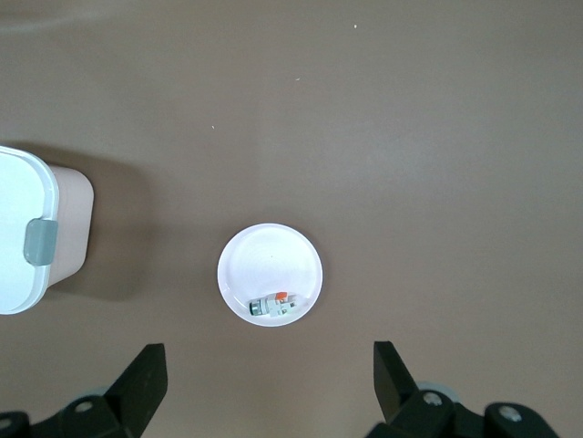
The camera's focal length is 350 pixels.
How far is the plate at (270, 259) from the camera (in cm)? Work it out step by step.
Real span ≈ 18.3 cm
Edges: (218, 275), (322, 275)
Span in the image = 322 - 218 = 104 px
Distance = focal length · real span / span in the image = 350 · 18.3 / 104 = 61.6 cm
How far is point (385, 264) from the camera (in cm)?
62.3
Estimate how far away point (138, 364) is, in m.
0.129
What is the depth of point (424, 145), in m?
0.601
